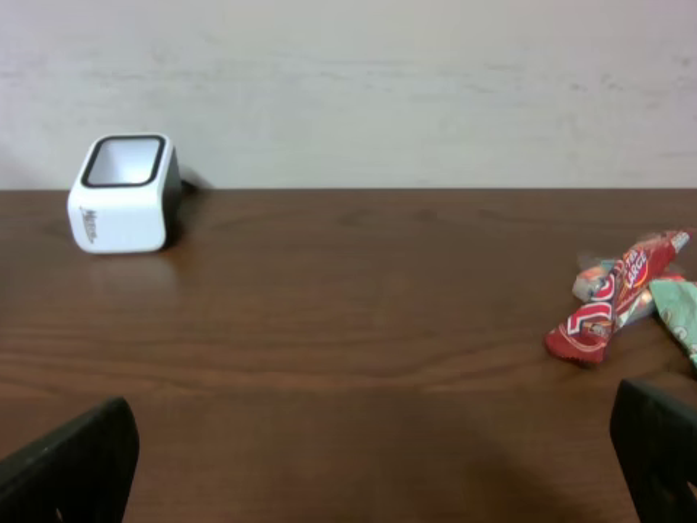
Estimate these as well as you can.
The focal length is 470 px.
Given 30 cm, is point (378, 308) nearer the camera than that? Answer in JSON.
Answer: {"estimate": false}
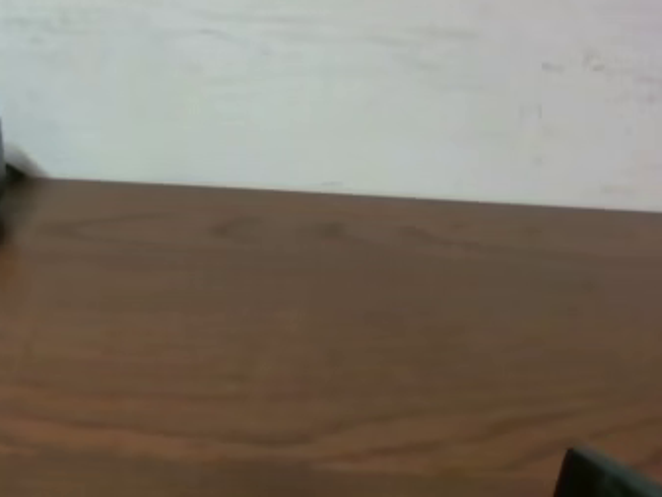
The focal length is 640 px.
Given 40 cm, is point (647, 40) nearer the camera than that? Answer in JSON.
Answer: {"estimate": false}
